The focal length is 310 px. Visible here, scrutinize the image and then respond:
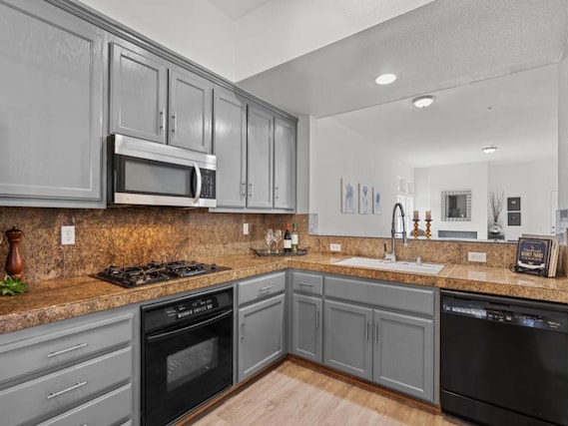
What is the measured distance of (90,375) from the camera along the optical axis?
4.60ft

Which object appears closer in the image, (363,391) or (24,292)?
(24,292)

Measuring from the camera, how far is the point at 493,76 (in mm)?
2434

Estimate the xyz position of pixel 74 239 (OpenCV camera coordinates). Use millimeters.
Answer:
(-1280, 164, 1857)

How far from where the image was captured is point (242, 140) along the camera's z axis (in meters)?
2.68

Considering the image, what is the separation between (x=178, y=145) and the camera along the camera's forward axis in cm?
209

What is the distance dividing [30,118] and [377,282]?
2.26 m

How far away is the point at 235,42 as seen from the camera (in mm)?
2468

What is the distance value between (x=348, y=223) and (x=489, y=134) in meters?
2.61

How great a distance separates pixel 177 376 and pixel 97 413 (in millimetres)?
439

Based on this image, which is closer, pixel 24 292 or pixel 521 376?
pixel 24 292

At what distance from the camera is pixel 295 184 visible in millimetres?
3377

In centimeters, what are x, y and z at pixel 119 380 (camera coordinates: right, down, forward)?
(-81, 83, 151)

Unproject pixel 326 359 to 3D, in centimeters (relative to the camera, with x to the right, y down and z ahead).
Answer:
(34, 117, 251)

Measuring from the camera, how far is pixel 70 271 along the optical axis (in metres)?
1.84

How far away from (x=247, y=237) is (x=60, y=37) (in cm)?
217

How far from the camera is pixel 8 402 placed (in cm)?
116

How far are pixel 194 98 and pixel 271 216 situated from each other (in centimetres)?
165

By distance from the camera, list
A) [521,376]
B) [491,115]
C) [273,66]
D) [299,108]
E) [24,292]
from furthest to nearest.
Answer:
[491,115], [299,108], [273,66], [521,376], [24,292]

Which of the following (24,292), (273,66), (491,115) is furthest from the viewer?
(491,115)

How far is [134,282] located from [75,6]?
4.78 feet

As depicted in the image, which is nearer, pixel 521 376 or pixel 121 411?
pixel 121 411

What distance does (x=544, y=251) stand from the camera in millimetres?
2107
